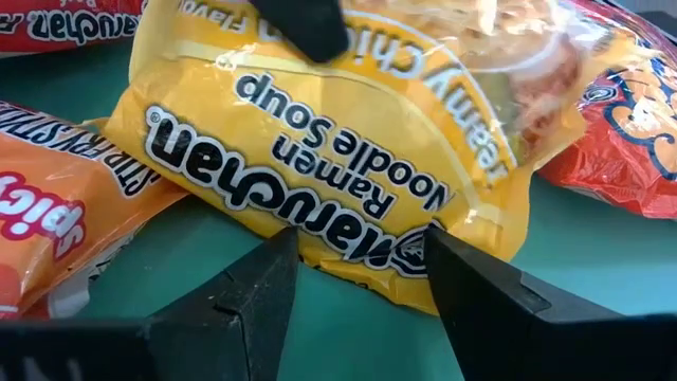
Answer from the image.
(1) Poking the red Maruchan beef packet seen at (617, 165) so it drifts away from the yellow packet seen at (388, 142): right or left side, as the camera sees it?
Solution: Left
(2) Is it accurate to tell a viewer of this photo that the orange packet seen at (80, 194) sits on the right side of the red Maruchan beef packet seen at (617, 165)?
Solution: No
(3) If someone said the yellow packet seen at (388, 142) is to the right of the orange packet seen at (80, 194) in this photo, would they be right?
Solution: Yes
